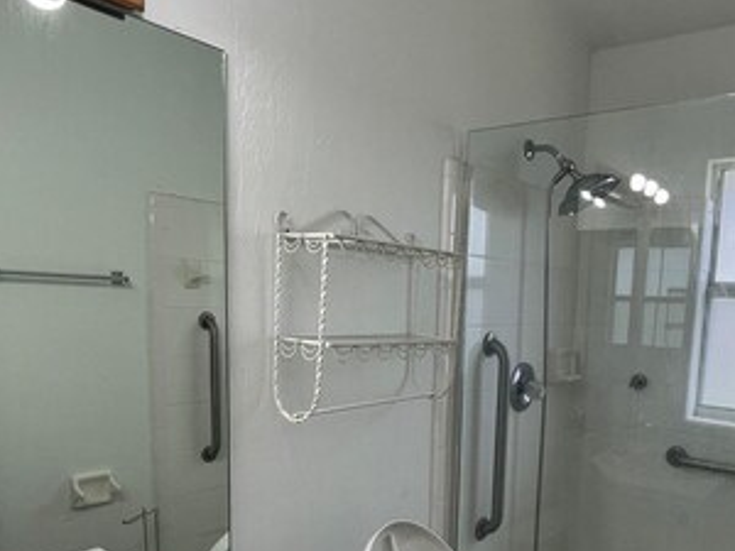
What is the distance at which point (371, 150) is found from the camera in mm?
1562

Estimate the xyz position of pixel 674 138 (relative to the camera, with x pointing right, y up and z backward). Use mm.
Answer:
(918, 389, -1797)

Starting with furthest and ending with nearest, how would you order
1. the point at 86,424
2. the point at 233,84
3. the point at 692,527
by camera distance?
the point at 692,527
the point at 233,84
the point at 86,424

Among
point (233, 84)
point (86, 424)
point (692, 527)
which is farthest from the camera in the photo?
point (692, 527)

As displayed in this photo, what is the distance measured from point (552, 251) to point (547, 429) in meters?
0.62

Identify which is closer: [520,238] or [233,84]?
[233,84]

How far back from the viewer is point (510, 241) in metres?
1.99

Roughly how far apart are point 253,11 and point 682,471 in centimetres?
169

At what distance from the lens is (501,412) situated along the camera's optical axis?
1.91 meters

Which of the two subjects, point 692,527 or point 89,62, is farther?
point 692,527

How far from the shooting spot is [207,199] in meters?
1.23

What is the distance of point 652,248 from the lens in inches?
72.8

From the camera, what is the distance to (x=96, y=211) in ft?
3.69

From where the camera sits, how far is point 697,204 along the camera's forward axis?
1752mm

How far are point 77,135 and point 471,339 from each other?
1.17 m

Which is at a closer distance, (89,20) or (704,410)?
(89,20)

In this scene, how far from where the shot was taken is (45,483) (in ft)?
3.36

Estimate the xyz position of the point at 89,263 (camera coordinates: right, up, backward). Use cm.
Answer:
(-44, 0, -111)

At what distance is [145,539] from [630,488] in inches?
59.0

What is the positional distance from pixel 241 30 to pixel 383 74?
1.34ft

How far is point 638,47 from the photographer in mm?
2463

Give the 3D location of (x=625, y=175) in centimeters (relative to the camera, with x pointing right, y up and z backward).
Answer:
(82, 30, -191)

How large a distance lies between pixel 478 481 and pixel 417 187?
37.3 inches
